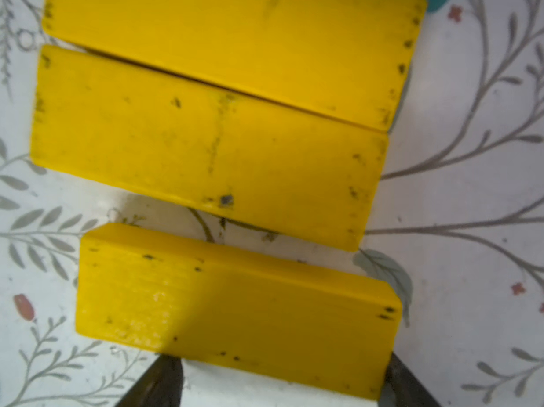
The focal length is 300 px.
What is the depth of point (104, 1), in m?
0.07
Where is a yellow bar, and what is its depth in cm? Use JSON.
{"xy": [198, 300], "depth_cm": 8.2}
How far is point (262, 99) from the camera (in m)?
0.07
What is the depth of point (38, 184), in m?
0.10
